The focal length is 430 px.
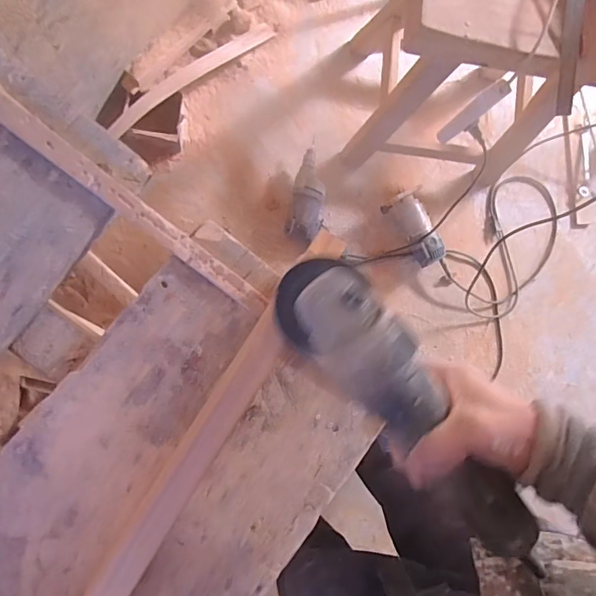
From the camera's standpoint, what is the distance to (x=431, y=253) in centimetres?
116.2

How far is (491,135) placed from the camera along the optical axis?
4.214 ft

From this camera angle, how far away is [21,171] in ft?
1.44

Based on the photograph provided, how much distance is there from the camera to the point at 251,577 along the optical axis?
460 millimetres

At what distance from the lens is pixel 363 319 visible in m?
0.33

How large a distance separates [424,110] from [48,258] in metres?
1.13

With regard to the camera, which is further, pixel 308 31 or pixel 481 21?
pixel 308 31

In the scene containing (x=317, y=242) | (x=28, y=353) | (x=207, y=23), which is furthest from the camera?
(x=207, y=23)

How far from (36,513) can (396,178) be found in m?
1.11

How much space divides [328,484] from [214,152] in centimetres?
93.7

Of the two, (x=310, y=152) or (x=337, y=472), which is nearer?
(x=337, y=472)

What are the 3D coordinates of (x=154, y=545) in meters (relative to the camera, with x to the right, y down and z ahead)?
(-0.127, 0.219, 0.383)

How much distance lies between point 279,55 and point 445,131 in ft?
1.71

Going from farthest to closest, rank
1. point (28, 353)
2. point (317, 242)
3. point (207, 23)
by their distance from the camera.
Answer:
point (207, 23)
point (28, 353)
point (317, 242)

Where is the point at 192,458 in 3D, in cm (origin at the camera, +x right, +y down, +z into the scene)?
(-9.5, 14.5, 39.1)

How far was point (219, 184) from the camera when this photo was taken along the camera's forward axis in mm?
1159

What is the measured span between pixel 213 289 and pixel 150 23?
80.6 cm

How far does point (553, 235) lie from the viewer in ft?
4.23

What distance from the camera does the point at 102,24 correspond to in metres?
0.83

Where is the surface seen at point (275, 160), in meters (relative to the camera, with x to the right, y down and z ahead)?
(-0.060, -0.373, 1.186)

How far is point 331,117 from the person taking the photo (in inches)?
48.25

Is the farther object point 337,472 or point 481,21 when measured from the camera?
point 481,21

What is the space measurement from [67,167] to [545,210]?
1277 mm
